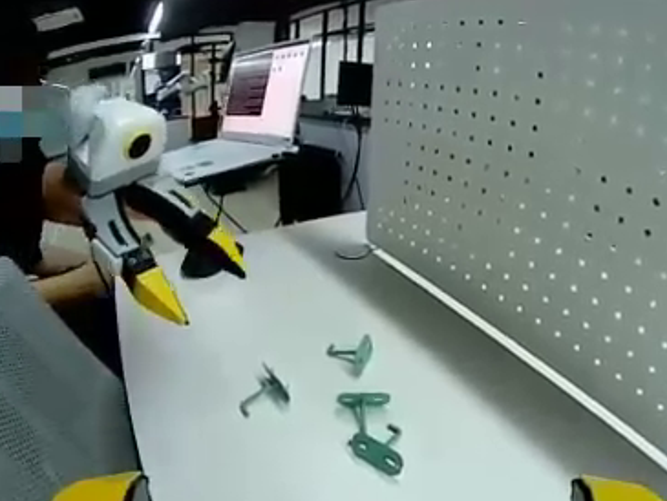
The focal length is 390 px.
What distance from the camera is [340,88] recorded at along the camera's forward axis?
8.944 feet

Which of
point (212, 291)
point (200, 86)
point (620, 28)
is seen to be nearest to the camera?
point (620, 28)

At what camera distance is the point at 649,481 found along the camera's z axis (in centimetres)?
20.1

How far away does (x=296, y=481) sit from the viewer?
9.52 inches

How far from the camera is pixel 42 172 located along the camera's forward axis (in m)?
0.28

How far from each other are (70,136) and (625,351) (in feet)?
1.59

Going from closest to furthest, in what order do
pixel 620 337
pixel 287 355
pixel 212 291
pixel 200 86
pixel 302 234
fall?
pixel 620 337 < pixel 287 355 < pixel 212 291 < pixel 302 234 < pixel 200 86

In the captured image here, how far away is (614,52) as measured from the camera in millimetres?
217

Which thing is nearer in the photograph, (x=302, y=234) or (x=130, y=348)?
(x=130, y=348)

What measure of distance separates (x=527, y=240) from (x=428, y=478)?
0.777 ft

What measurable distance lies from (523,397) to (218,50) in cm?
455.2

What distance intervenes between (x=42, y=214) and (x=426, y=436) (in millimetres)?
395

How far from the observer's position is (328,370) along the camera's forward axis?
1.168 feet

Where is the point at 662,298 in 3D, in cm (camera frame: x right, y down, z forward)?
(25.7, 2.8, 22.1)

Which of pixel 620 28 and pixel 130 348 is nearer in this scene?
pixel 620 28

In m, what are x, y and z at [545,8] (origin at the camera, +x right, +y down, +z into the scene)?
(0.182, -0.226, 0.259)

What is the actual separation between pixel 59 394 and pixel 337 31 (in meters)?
5.92

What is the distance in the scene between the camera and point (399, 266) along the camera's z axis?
0.56 metres

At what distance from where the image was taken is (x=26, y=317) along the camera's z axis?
0.23 m

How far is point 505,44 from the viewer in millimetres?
311

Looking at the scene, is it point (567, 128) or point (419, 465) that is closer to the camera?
point (419, 465)

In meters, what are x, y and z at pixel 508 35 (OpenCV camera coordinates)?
(0.163, -0.214, 0.305)

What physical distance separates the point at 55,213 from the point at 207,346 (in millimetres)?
209
